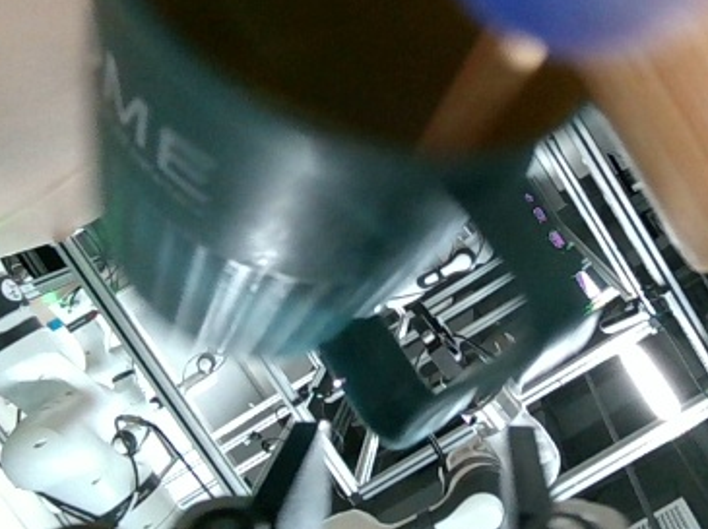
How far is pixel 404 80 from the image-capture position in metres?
0.14

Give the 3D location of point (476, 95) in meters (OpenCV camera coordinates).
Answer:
(0.018, -0.025, 0.108)

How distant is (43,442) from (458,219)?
43.84 inches

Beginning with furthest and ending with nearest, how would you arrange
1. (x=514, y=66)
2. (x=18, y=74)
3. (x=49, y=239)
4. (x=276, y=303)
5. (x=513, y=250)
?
(x=49, y=239) > (x=18, y=74) > (x=276, y=303) > (x=513, y=250) > (x=514, y=66)

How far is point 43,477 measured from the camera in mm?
1127

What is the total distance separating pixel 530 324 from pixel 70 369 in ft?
4.00

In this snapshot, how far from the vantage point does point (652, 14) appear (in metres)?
0.08

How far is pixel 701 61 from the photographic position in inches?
3.30

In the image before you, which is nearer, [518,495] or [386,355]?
[518,495]

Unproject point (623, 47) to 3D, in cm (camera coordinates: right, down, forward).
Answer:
(3.2, -2.6, 8.4)

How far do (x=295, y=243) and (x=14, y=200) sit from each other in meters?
1.21

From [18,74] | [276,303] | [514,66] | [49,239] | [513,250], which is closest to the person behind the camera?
[514,66]

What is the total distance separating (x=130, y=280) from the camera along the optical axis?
0.16m

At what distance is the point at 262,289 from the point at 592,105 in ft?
0.22

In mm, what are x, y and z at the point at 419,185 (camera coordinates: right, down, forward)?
(11, -13, 120)

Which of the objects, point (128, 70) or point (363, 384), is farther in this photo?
point (363, 384)

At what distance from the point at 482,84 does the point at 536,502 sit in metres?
0.07

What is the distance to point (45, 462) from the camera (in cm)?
112.0

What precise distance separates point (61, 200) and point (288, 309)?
1.38 m

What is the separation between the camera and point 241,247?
13.1cm

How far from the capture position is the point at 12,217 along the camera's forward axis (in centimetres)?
134.0

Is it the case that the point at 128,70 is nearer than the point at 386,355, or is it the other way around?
the point at 128,70

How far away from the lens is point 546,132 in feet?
0.37
